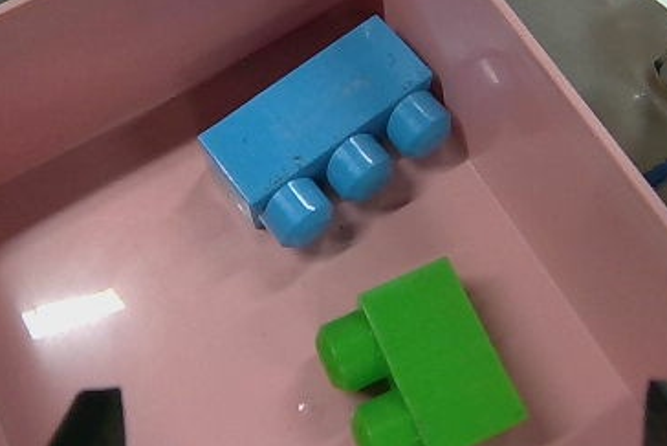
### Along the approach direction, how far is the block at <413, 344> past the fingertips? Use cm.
14.2 centimeters in the pointing direction.

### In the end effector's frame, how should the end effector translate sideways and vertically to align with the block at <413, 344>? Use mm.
Move the gripper 22 millimeters right and 47 millimeters down.

